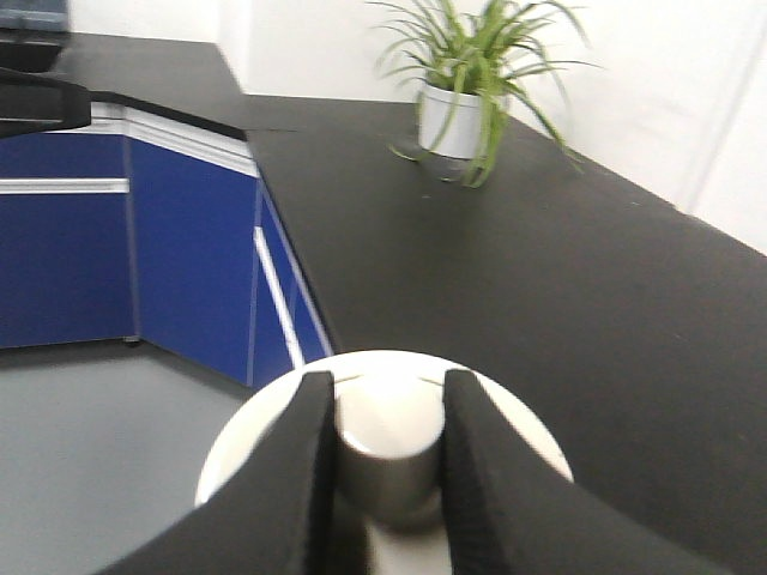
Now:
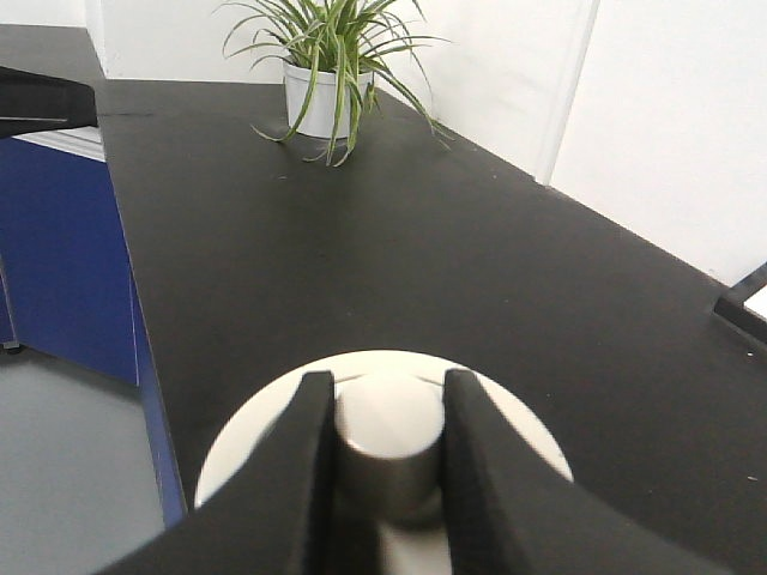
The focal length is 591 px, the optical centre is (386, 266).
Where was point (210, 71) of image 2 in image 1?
[339, 88]
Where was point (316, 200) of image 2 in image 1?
[464, 221]
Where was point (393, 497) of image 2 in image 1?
moved
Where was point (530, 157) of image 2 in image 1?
[672, 186]
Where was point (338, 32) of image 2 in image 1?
[485, 56]
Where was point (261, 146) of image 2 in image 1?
[397, 164]
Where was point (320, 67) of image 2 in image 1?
[462, 89]
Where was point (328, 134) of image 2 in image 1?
[464, 155]
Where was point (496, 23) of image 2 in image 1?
[640, 48]
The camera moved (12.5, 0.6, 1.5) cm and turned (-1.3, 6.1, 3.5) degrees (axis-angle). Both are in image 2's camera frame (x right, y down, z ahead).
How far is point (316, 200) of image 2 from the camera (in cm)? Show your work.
In image 1: (464, 221)
Lens distortion: small
Corrected for the turn = (464, 221) rotated by (1.3, -6.1, -3.5) degrees = (397, 205)
Parallax in x = 397 - 316 = 81 px
Pixels from centre = 397 - 386 = 11 px
Depth = (focal length * move right - pixels from centre * move ahead) / parallax = (591 * 12.5 - 11 * 1.5) / 81 = (7387.5 - 16.5) / 81 = 7371 / 81 = 91.0 cm
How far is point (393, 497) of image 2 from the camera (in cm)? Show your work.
In image 1: it moved, so can't triangulate
Estimated depth ≈ 11.3 cm
